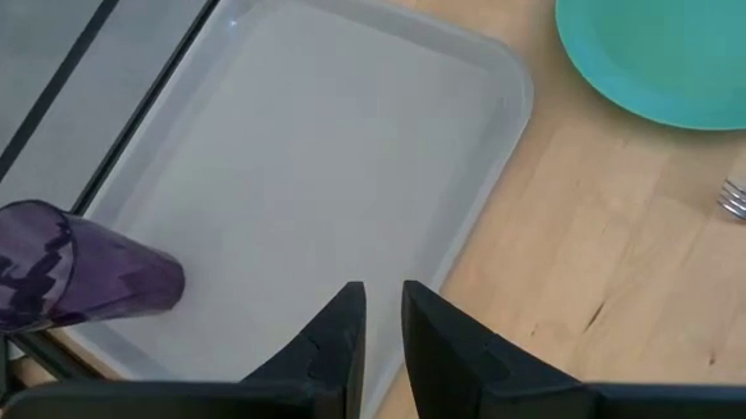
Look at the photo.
In this photo, with respect to the tray seen at (305, 173), does the purple cup appear left or right?
A. right
B. left
Answer:
B
Against the purple cup, is the tray seen at (305, 173) down or up in the picture?
A. up
B. down
Answer:
A
